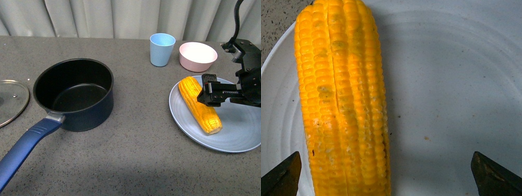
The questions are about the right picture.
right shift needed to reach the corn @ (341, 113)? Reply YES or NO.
NO.
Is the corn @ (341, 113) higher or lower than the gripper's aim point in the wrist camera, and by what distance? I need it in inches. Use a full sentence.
On the wrist cam picture, the corn @ (341, 113) is away from where the fingers aim, vertically, by 0.7 inches up.
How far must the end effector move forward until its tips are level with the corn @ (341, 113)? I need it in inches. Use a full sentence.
The forward distance from the fingertips along the gripper's axis to the corn @ (341, 113) is 0.5 inches.
